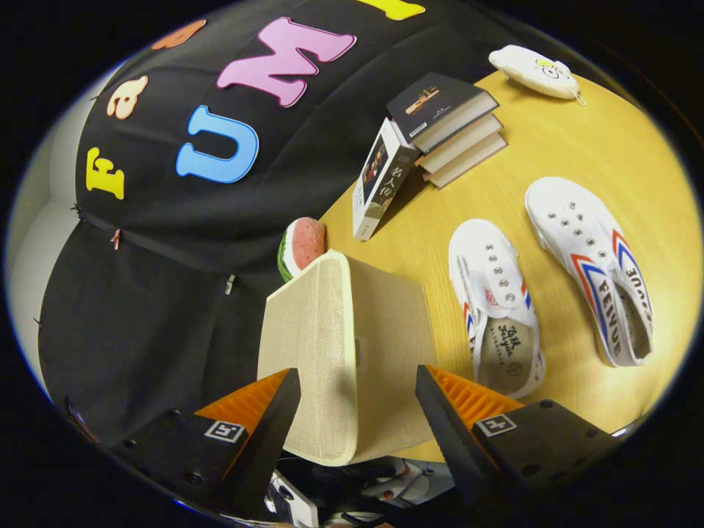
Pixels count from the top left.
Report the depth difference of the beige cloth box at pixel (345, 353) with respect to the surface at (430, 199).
-22.7 cm
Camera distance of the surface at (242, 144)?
67.8 cm
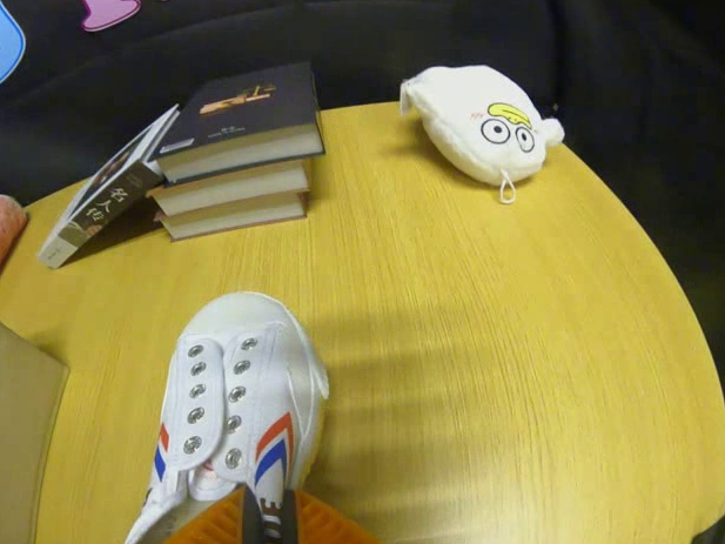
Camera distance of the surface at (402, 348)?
29.4 cm
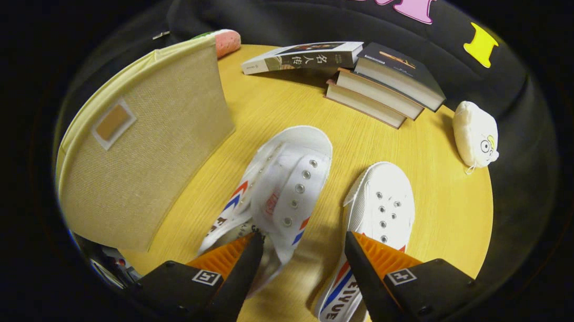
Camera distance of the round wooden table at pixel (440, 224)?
17.4 cm
